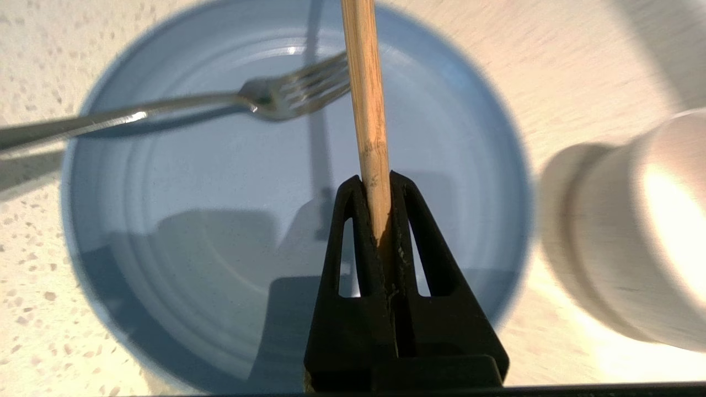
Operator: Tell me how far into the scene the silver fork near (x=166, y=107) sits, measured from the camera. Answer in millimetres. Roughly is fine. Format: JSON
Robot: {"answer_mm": 172}
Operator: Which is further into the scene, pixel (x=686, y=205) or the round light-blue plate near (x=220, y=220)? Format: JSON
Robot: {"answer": "pixel (x=686, y=205)"}
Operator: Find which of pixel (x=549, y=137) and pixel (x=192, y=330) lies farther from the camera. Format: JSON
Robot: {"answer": "pixel (x=549, y=137)"}
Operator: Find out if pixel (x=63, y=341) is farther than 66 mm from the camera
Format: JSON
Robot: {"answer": true}
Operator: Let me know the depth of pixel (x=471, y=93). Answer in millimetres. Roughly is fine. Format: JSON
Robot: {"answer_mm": 201}
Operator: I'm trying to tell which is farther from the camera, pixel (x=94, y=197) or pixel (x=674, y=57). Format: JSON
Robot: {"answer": "pixel (x=674, y=57)"}
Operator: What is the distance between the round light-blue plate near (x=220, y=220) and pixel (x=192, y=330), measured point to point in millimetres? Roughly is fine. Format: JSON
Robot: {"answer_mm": 50}
